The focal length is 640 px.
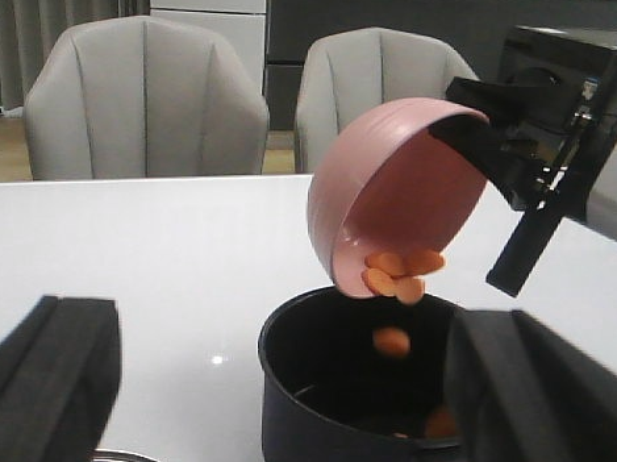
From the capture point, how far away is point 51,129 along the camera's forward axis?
121.7 cm

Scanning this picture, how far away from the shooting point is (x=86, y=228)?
0.77 meters

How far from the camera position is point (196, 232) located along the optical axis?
30.64 inches

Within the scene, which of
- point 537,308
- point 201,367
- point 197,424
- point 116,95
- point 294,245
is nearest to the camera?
point 197,424

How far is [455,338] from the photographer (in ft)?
0.35

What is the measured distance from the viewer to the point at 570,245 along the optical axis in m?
0.82

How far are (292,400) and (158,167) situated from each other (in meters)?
1.08

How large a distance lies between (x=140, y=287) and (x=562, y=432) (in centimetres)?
60.5

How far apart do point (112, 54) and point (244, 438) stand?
1.05m

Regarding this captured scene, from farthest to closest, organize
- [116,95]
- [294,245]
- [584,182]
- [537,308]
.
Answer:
[116,95], [294,245], [537,308], [584,182]

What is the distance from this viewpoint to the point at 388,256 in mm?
432

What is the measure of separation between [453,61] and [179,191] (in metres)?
0.82

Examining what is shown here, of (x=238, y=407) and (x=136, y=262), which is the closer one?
(x=238, y=407)

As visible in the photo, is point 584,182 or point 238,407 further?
point 238,407

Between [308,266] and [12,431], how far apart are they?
0.65 m

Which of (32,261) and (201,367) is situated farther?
(32,261)

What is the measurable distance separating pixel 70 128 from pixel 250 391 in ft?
2.99

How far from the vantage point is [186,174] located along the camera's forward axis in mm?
1385

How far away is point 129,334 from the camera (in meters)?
0.57

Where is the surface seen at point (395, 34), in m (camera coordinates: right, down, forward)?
(0.200, -0.451, 1.471)

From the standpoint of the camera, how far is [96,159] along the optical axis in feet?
4.34

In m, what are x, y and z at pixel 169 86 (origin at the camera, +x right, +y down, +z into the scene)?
(-0.296, -0.307, 1.346)

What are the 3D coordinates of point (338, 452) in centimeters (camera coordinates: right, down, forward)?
(1.7, 12.2, 36.9)
